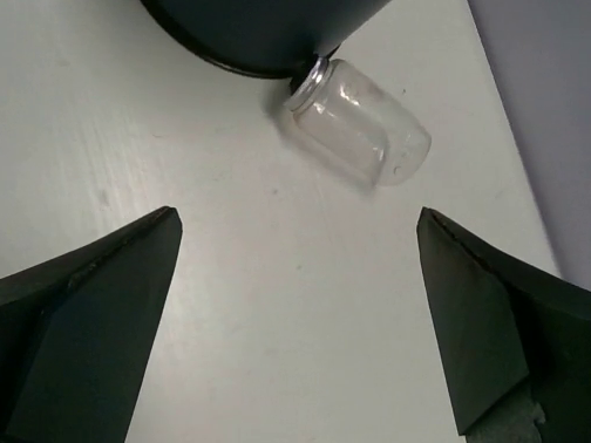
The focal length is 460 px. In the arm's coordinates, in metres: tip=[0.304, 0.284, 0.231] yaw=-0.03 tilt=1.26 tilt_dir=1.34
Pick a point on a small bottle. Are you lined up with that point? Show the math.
Small bottle: at (335, 106)
Spot straight below the gripper: (146, 270)
Offset right in the picture ~ 0.125 m
Offset up in the picture ~ 0.139 m
Picture right, in the arm's axes = (cos(yaw), sin(yaw)) = (cos(-0.03), sin(-0.03)) = (1.000, -0.030)
Picture up, in the arm's axes = (-sin(yaw), cos(yaw)) = (0.030, 1.000)
Move = offset right * picture right + offset up * picture up = 0.125 * (1.000, -0.030) + 0.139 * (0.030, 1.000) = (0.129, 0.135) m
Goal = tip + move = (0.304, 0.284) + (0.129, 0.135) = (0.433, 0.419) m
Distance to move = sqrt(0.129**2 + 0.135**2) = 0.187 m
Lined up (within 0.02 m)? 0.187 >= 0.02, so no
